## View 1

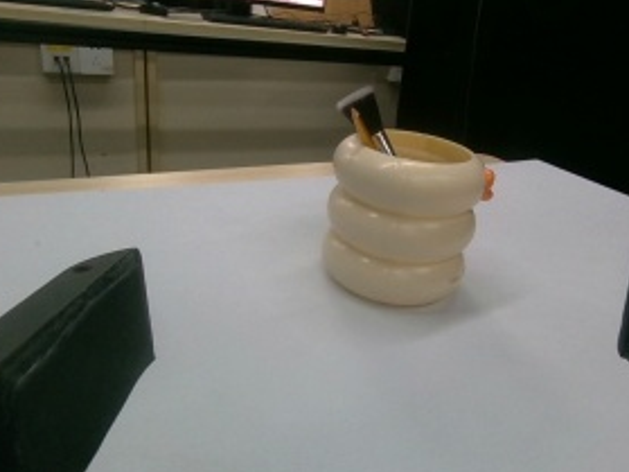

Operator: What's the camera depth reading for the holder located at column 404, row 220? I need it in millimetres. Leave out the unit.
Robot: 298
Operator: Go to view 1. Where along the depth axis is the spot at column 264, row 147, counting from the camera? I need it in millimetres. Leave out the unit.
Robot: 1785
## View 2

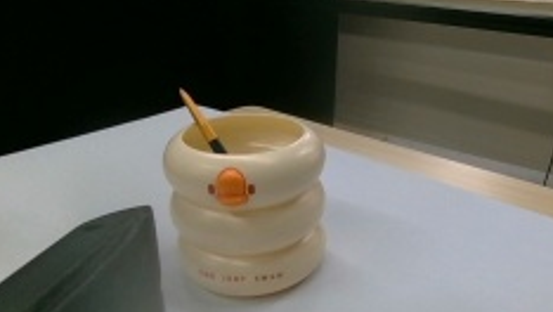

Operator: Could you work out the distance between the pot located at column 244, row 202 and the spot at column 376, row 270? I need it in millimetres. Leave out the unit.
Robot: 118
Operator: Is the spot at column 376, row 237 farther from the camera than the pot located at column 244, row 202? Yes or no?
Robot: yes
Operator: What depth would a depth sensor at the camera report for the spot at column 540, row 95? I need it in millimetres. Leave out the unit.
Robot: 1422
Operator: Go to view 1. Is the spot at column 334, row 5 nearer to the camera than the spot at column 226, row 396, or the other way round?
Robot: spot at column 226, row 396
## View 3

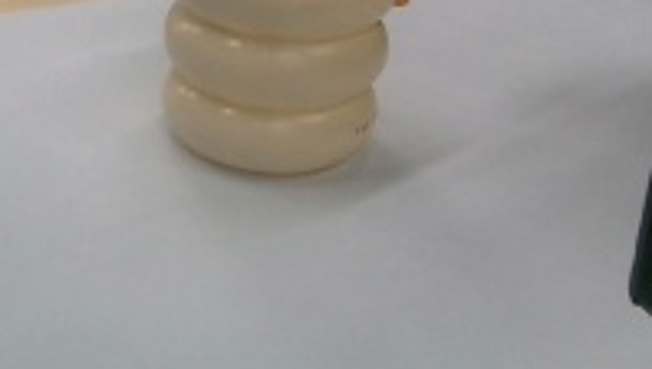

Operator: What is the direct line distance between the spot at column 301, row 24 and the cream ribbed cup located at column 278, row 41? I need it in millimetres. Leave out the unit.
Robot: 13
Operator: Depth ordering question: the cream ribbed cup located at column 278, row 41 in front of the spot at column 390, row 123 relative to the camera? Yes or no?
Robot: yes
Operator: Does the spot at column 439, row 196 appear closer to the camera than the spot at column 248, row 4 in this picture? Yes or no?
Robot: no
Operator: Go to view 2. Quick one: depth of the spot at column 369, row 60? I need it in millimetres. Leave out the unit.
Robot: 1810
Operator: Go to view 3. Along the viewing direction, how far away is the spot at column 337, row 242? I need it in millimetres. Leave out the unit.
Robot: 289
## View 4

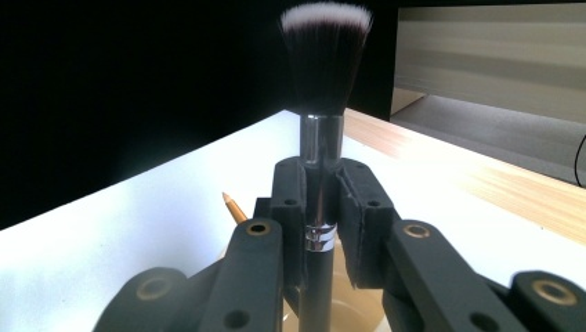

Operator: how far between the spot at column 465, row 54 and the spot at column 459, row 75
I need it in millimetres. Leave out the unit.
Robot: 93
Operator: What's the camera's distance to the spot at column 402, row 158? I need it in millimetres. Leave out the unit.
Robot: 386
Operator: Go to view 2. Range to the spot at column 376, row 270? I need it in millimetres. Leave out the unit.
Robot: 355
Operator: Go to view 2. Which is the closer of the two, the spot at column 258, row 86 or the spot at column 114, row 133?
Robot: spot at column 114, row 133
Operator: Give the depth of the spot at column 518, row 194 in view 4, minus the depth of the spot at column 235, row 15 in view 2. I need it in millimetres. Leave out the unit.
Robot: -961
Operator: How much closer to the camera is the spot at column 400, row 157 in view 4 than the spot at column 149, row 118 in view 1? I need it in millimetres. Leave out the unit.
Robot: 1139
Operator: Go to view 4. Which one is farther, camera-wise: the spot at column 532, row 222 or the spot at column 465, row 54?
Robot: spot at column 465, row 54
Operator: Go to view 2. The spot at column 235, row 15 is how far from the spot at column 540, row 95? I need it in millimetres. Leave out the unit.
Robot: 890
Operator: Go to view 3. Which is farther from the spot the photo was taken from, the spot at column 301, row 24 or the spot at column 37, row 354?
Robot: spot at column 301, row 24
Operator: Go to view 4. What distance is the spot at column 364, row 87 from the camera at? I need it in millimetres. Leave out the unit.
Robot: 1212
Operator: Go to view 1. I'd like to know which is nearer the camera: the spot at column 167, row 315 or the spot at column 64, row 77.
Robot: spot at column 167, row 315
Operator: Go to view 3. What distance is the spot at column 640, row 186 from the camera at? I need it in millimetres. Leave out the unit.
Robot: 358
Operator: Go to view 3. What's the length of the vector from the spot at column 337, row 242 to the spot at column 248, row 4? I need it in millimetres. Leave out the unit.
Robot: 100
